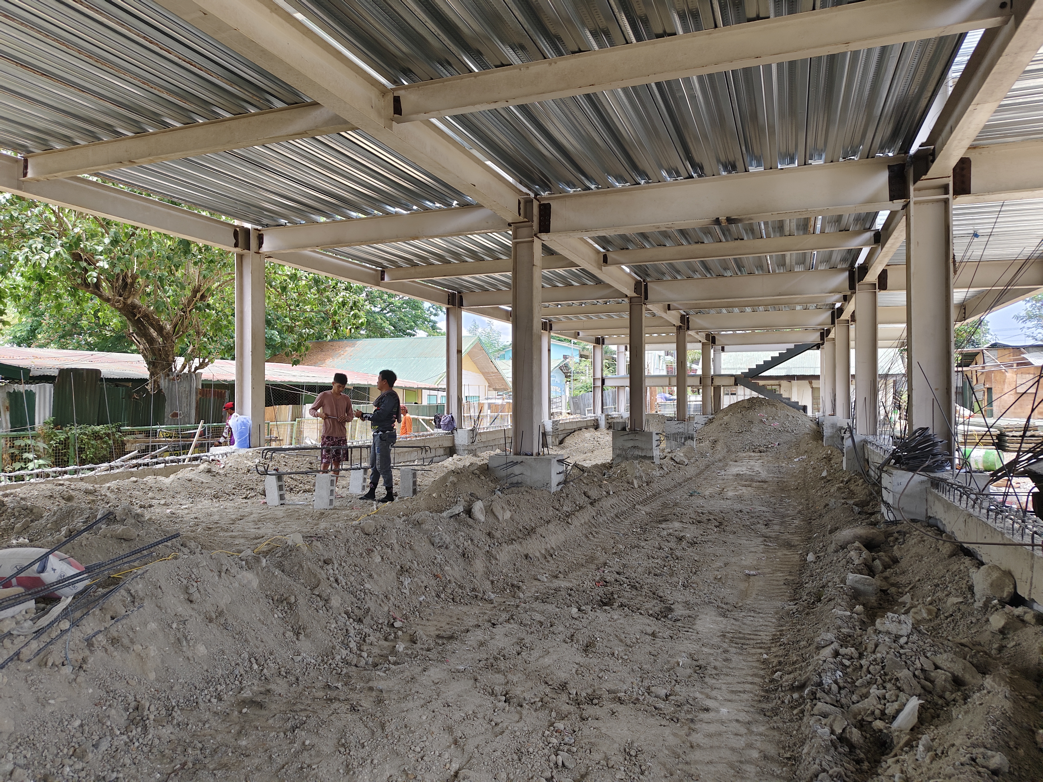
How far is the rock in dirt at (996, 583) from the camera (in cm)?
457.4
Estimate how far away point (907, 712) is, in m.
3.46
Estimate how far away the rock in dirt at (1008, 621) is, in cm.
416.0
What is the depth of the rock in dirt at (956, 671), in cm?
383.2
